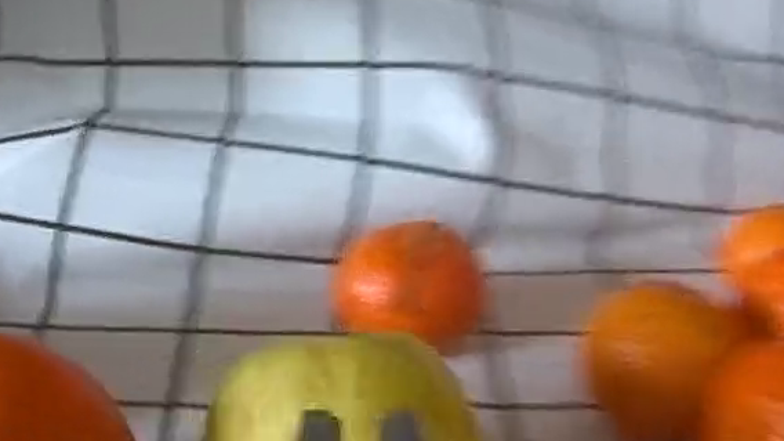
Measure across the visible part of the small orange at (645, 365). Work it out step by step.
Actual span ≈ 4.2 cm
Endpoints: (612, 420), (691, 289)
Apparent span = √((691 − 612)² + (420 − 289)²) = 153 px
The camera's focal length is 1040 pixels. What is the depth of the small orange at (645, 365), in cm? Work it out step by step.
Distance = focal length × actual span ÷ apparent span = 1040 × 4.2 ÷ 153 = 28.5 cm
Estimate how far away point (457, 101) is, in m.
0.354
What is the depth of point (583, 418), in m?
0.283
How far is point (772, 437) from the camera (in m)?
0.222
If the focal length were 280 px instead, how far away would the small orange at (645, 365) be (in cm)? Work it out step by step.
Distance = focal length × actual span ÷ apparent span = 280 × 4.2 ÷ 153 = 7.7 cm
